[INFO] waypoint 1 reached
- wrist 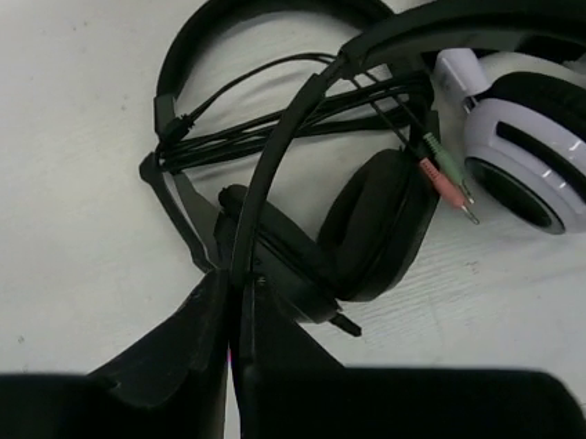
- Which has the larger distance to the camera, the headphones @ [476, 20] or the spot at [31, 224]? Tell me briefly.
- It would be the spot at [31, 224].
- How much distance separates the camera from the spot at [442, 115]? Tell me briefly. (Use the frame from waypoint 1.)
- That's 0.332m.
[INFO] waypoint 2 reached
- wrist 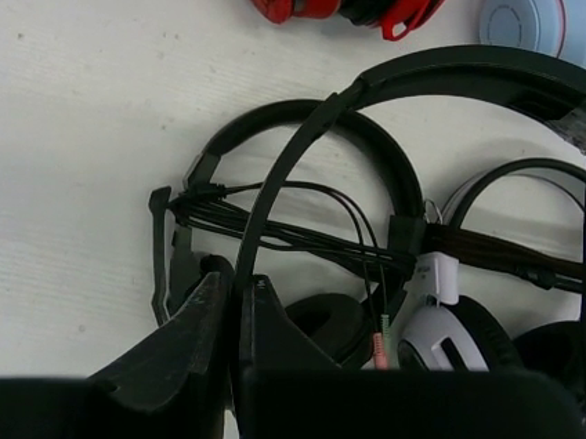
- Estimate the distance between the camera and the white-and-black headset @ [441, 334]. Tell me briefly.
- Estimated at 0.339m.
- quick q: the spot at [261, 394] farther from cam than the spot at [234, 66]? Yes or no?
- no
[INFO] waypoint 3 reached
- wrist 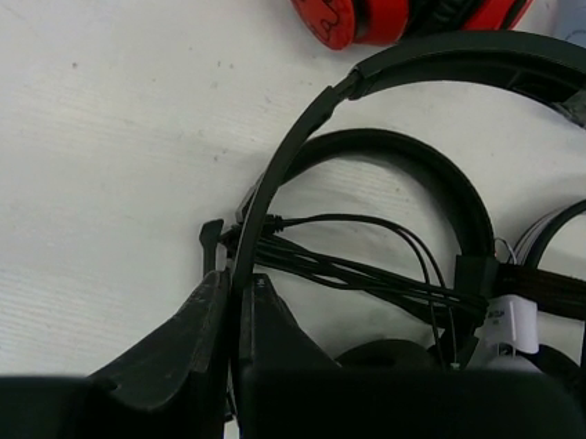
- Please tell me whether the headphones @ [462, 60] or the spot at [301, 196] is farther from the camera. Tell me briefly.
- That's the spot at [301, 196].
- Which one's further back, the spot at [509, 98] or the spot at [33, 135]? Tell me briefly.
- The spot at [509, 98] is further away.
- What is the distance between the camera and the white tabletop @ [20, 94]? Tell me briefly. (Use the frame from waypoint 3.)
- It's roughly 0.311m from the lens.
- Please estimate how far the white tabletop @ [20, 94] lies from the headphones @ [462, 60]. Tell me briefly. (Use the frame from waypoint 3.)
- About 0.272m apart.
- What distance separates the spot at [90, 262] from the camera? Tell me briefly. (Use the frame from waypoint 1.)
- The camera is 0.341m from the spot at [90, 262].
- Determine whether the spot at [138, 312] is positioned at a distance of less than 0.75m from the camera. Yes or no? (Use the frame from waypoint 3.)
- yes
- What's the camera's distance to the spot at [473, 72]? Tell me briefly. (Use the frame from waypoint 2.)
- The spot at [473, 72] sits about 0.139m away.
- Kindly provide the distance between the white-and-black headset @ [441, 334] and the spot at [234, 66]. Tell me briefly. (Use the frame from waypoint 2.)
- approx 0.215m
